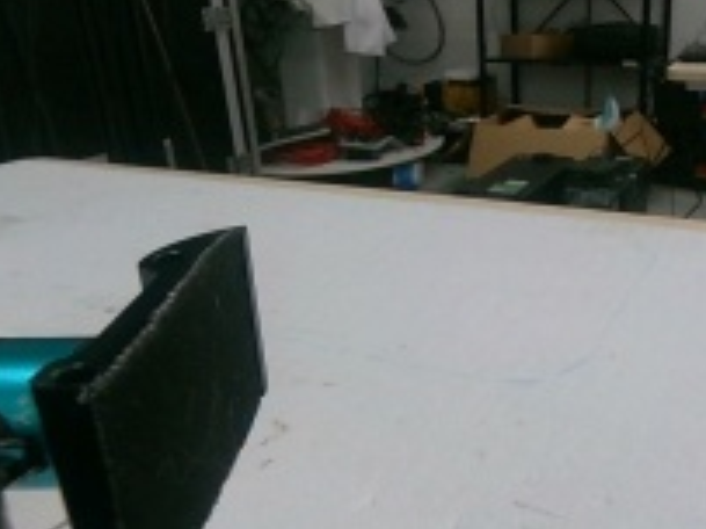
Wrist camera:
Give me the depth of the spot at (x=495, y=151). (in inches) 102.5
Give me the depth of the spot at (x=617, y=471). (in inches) 8.8
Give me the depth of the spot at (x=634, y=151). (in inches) 99.2
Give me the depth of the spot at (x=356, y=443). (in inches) 10.1
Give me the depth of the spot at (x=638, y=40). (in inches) 111.8
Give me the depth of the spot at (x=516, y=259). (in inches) 15.7
